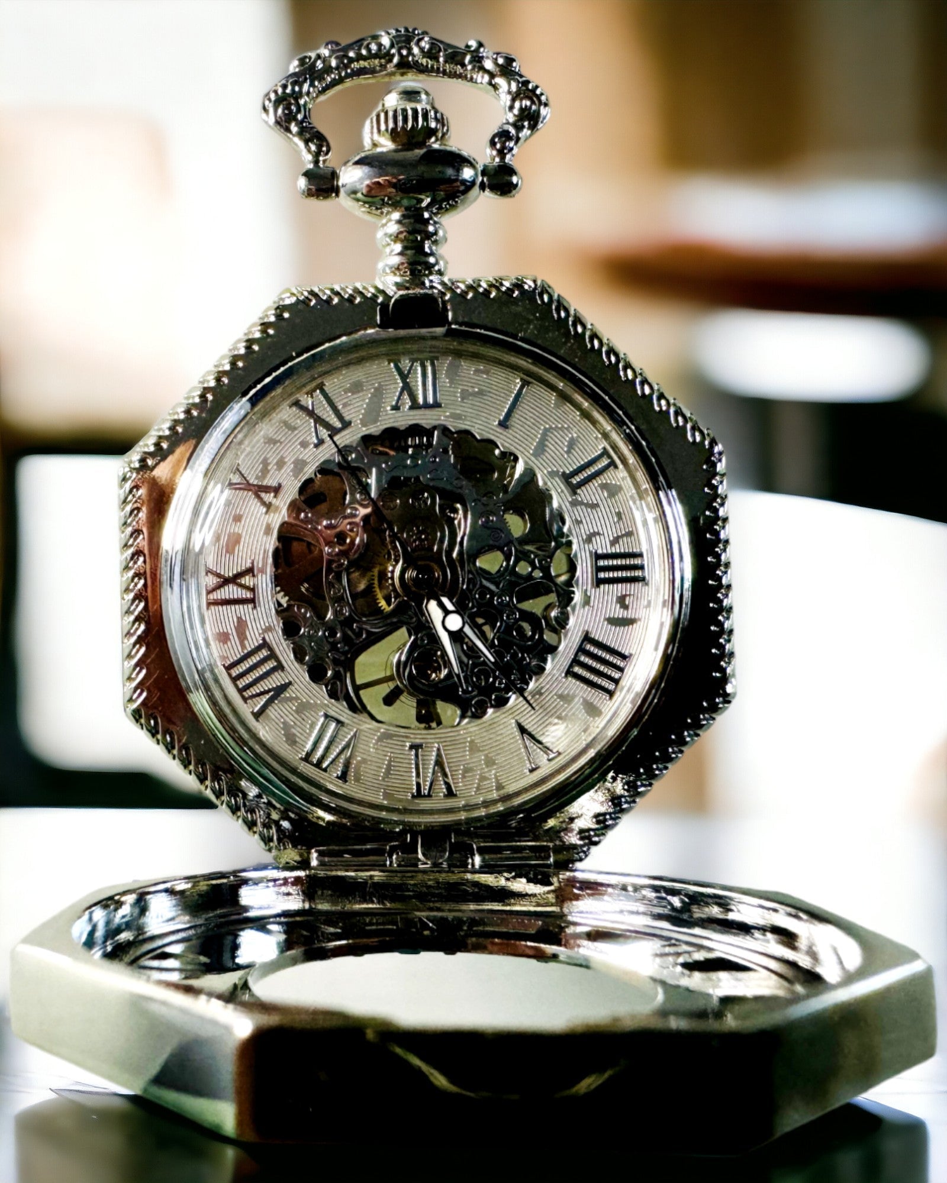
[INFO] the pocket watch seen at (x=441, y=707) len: 8.4 cm
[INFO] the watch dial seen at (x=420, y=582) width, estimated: 3.9 cm
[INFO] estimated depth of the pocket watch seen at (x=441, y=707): 16.3 cm
